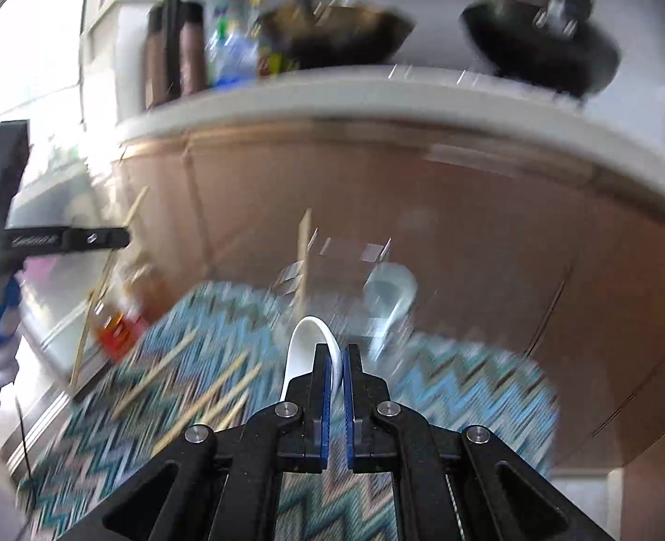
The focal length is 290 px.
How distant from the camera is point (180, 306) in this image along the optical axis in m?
0.462

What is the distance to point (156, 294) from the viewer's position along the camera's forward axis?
728 mm

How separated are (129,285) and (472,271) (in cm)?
99.9

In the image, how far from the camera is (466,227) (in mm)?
294

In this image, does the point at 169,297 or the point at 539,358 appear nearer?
the point at 539,358

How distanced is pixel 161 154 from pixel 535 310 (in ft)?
2.098

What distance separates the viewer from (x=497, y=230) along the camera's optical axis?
0.279 metres

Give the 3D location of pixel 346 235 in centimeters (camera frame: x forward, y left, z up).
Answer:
(36.6, -1.8, 4.5)

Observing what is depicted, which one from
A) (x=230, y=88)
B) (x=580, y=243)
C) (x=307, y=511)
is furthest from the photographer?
(x=230, y=88)

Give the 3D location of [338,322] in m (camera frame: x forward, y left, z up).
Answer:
(0.301, -0.006, -0.055)

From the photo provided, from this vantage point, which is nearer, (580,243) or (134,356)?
(580,243)

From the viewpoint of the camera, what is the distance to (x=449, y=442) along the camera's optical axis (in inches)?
2.57

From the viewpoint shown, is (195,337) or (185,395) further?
(195,337)

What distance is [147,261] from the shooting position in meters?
0.654

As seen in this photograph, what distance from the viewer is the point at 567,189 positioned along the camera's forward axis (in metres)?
0.217

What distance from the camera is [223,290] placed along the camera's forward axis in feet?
1.653

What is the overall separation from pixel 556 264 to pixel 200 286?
57.7 centimetres

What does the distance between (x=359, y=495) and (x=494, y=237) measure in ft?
1.006

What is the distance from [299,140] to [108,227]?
0.231 m

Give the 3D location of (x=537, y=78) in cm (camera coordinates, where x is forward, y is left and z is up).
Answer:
(31.8, -35.1, 33.5)

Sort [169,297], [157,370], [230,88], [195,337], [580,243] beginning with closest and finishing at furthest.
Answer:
[580,243]
[230,88]
[157,370]
[195,337]
[169,297]

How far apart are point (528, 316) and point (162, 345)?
0.529m

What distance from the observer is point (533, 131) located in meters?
0.201
